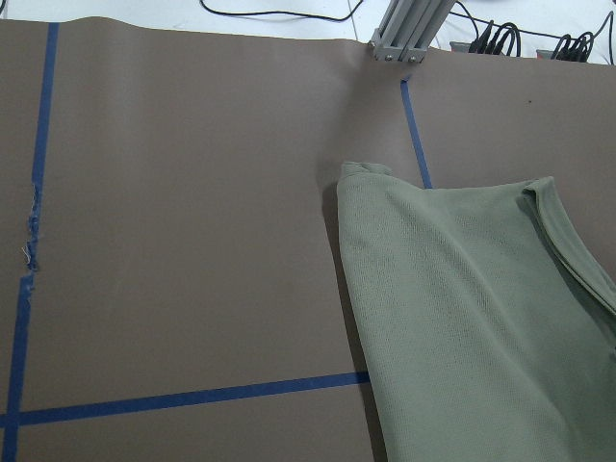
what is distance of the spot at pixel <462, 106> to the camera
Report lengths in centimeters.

57.1cm or so.

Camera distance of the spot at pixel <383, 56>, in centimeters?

56.1cm.

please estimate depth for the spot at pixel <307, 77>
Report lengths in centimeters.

I'd say 53.1cm.

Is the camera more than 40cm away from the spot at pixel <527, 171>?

Yes.

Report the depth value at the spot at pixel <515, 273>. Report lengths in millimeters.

Looks like 486mm.

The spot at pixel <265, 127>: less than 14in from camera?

No.

